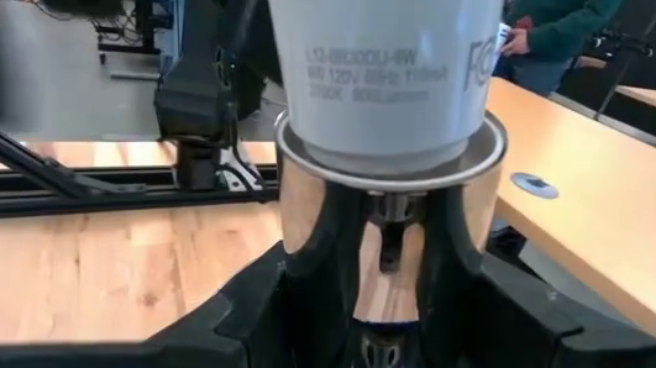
**Find the depth of the shiny silver socket seen at column 387, row 208.
A) 33 mm
B) 17 mm
C) 62 mm
D) 9 mm**
C

**Find the depth of the spot at column 392, row 211.
A) 10 mm
B) 62 mm
C) 18 mm
D) 34 mm**
B

**Find the depth of the spot at column 555, row 204.
A) 4793 mm
B) 1157 mm
C) 569 mm
D) 2355 mm**
C

**Find the depth of the spot at column 222, row 188.
A) 528 mm
B) 331 mm**
A

**Find the depth of the spot at column 360, row 230.
A) 262 mm
B) 64 mm
C) 103 mm
D) 164 mm**
B

